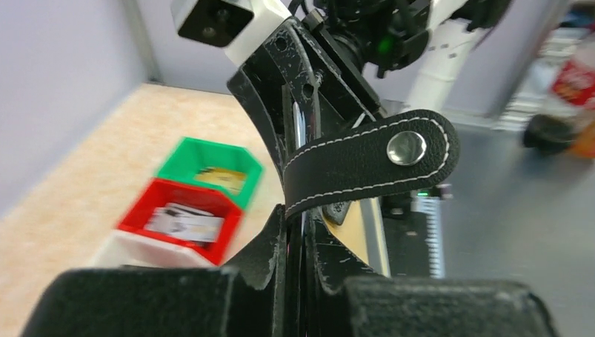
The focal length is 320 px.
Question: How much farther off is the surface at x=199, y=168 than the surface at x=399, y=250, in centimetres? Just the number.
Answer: 13.3

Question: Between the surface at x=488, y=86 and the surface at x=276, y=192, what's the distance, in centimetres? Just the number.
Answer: 60.9

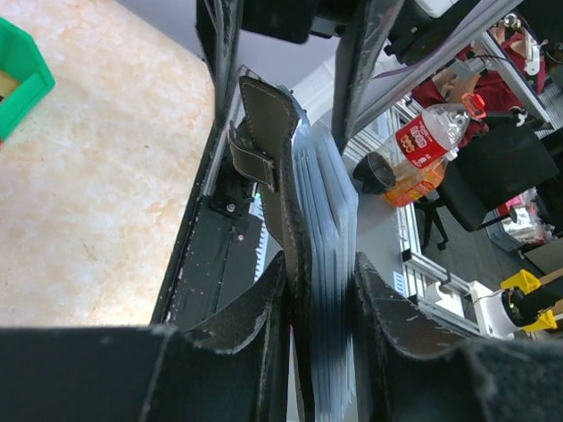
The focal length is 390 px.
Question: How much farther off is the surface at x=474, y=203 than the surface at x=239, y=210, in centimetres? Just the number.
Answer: 193.2

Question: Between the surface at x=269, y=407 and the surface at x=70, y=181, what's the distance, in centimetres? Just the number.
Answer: 51.5

